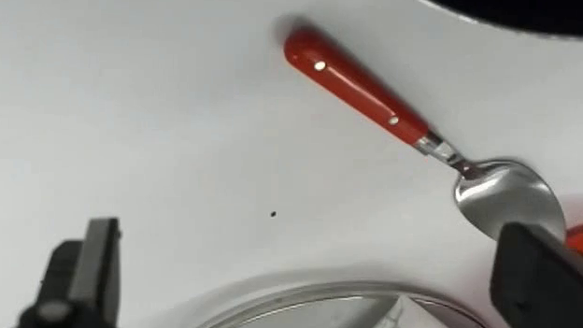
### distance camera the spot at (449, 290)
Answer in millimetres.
444 mm.

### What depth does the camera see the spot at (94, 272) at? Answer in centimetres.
12.6 cm.

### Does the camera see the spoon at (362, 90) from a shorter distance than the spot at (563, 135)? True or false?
True.

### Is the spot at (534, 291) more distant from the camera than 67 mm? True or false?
True.

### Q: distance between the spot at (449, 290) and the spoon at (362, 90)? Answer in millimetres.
179 mm.

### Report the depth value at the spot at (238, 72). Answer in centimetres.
31.0 cm.

